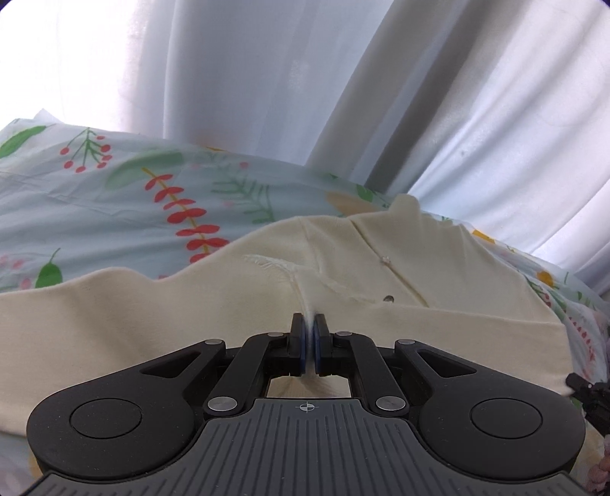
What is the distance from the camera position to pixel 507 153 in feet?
1.01

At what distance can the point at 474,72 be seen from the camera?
233 mm

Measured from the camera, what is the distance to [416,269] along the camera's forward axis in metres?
0.27

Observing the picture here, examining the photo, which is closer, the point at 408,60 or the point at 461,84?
the point at 408,60

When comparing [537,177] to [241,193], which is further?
[537,177]

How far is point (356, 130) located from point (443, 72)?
125 mm

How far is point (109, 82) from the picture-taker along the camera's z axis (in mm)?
243

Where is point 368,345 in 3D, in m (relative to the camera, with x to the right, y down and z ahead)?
(0.022, 0.032, 0.094)

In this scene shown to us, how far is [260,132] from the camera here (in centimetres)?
31.1

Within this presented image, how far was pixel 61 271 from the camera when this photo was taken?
16.2 cm

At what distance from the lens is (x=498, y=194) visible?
371mm

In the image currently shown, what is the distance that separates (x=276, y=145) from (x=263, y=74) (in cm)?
9.2

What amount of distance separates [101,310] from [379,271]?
0.735ft

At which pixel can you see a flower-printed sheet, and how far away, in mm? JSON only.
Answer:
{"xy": [114, 198], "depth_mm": 214}

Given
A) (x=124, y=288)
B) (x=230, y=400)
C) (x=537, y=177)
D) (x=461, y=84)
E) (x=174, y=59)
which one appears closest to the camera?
(x=230, y=400)

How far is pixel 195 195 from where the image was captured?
0.805 feet

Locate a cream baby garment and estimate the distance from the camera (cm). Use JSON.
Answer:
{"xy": [153, 313], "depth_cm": 15.2}

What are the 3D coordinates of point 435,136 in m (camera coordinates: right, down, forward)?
(0.161, -0.144, 0.307)

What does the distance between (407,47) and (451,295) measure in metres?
0.26
